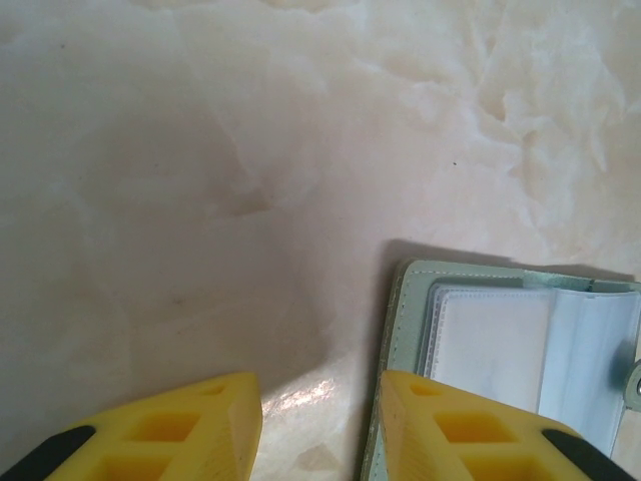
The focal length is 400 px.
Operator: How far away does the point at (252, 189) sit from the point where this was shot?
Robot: 8.7 cm
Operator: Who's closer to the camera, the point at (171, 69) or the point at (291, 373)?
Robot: the point at (171, 69)
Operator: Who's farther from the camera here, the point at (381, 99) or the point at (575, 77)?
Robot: the point at (575, 77)
